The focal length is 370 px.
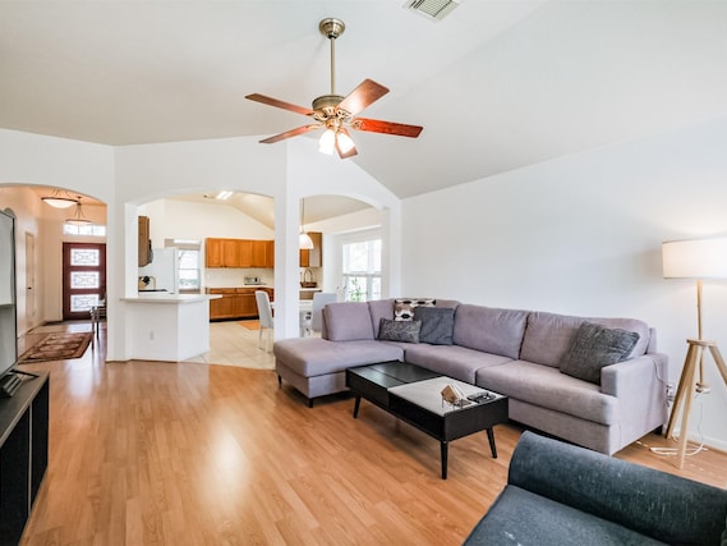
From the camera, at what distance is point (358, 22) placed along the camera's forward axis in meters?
2.44

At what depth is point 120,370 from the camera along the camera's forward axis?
440 centimetres

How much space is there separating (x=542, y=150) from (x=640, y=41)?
125 centimetres

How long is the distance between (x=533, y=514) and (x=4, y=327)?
2.55 meters

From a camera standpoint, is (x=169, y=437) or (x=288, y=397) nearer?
(x=169, y=437)

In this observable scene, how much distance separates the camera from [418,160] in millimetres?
4489

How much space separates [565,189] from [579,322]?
1.28 meters

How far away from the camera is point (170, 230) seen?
842 cm

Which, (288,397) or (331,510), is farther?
(288,397)

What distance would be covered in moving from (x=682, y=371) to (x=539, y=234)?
1.65 meters

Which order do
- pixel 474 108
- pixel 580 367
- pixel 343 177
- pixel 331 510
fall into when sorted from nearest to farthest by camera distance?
pixel 331 510 → pixel 580 367 → pixel 474 108 → pixel 343 177

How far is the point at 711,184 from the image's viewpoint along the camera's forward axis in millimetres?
2694

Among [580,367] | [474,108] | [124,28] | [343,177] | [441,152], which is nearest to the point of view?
[124,28]

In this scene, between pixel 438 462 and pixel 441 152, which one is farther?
pixel 441 152

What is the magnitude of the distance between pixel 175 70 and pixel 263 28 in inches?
37.5

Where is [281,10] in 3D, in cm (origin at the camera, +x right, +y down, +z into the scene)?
(-51, -164, 228)

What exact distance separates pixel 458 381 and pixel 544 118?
7.72 feet

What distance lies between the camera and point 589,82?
2.73 m

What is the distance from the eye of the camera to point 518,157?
3.80 metres

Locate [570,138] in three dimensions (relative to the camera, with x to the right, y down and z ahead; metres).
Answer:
(1.84, -1.19, 3.31)

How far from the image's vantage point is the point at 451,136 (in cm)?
386

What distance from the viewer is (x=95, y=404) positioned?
3316 millimetres

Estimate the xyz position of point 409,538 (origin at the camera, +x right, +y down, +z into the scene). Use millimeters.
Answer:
(216, 1257, 1742)
